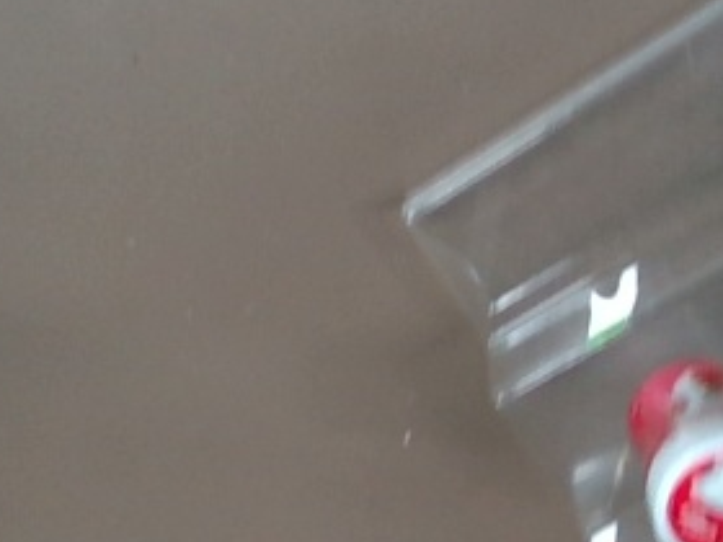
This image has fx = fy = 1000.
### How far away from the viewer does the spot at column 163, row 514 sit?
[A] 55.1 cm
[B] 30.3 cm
A

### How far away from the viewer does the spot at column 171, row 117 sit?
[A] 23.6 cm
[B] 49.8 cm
B

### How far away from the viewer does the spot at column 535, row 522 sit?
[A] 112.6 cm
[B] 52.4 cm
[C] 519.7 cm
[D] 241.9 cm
B

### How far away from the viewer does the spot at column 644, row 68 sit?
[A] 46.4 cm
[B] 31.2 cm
A

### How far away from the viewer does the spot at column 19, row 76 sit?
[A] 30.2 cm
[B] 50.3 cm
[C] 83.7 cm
B

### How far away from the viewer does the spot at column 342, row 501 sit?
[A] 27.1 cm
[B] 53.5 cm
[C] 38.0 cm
B

